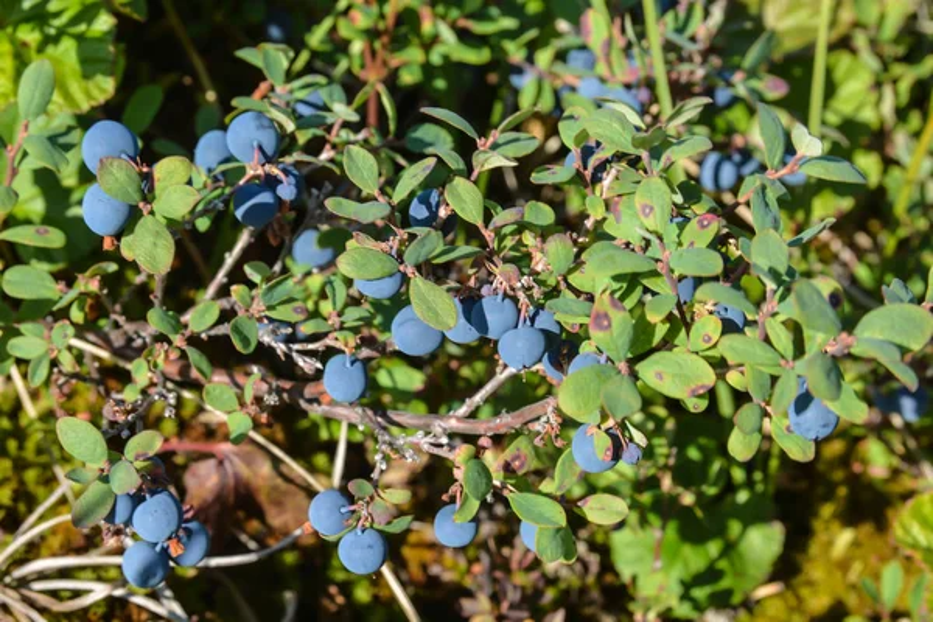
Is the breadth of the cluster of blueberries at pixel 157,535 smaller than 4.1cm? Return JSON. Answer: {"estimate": true}
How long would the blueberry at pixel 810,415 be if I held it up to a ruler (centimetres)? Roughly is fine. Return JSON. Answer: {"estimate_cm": 1}
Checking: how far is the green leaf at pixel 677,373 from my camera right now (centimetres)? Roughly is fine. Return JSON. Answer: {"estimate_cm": 24}
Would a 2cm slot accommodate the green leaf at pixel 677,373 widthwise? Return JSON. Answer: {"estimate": true}
